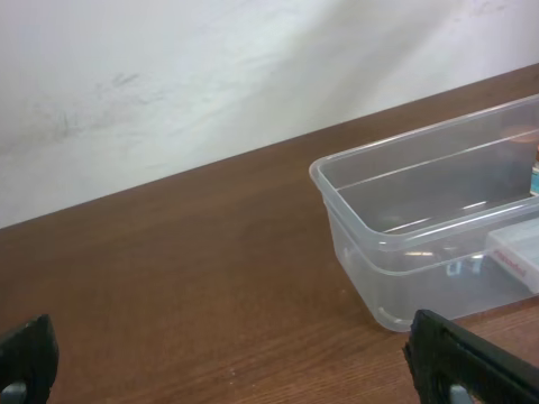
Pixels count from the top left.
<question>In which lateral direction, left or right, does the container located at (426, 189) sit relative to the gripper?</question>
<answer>right</answer>
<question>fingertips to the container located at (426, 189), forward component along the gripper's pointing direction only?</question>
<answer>~9.8 inches</answer>
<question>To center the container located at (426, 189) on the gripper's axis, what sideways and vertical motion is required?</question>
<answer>7.2 inches to the right, 2.7 inches down</answer>
